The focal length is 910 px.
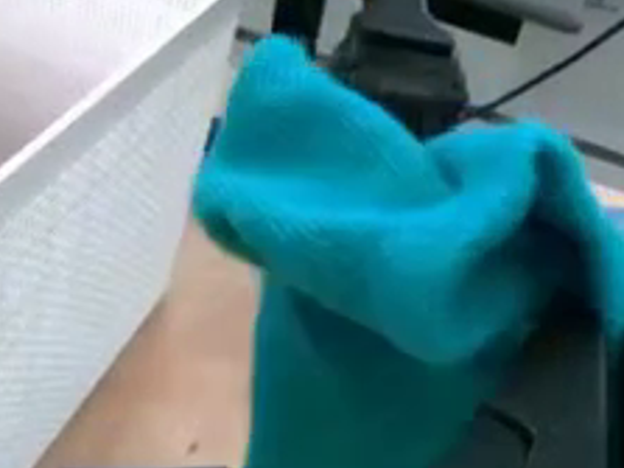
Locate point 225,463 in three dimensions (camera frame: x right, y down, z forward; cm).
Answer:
(-4.1, 11.8, 50.1)

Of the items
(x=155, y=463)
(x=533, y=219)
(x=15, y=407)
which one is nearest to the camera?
(x=533, y=219)

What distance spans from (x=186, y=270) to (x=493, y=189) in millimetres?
516

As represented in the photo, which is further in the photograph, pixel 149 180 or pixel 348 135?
pixel 149 180

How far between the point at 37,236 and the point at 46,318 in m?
0.056

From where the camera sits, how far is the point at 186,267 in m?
0.609

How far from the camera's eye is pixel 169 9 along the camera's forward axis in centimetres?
49.6

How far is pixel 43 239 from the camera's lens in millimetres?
359

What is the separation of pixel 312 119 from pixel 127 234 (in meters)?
0.358

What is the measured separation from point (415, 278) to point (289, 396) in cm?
3.2

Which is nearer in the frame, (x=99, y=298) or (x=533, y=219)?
(x=533, y=219)

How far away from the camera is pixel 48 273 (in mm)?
381

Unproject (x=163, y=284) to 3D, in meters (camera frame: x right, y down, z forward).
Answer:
(-0.082, 0.028, 0.564)

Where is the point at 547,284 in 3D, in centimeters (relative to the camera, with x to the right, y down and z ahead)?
(2.7, 0.6, 10.1)

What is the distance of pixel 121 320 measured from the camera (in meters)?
0.511

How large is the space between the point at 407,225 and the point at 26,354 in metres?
0.326

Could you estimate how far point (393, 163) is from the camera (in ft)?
0.344

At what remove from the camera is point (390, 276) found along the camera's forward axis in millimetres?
97

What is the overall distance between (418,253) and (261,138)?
26 millimetres

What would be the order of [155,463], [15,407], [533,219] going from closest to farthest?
[533,219] → [15,407] → [155,463]

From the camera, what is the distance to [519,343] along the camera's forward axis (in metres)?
0.103

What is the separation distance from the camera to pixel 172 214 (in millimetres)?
518

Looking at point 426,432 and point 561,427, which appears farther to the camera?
point 426,432
